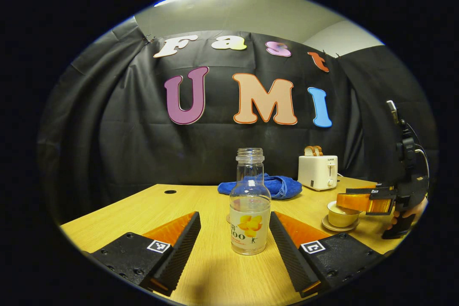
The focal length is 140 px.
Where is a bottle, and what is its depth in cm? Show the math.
Pixel: (250, 194)
Opposite edges: (230, 201), (270, 201)
Size in the image = 270 - 230 = 40 px
Actual size ≈ 5.1 cm
Depth = focal length × actual size / size in the image = 140 × 5.1 / 40 = 17.9 cm
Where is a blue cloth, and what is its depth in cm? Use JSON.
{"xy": [284, 187], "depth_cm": 41.3}
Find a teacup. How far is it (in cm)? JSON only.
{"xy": [343, 216], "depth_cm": 16.4}
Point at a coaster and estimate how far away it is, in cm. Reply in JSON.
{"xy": [326, 223], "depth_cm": 19.9}
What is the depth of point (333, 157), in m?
0.458
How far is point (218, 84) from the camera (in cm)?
58.9
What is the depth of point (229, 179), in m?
0.644
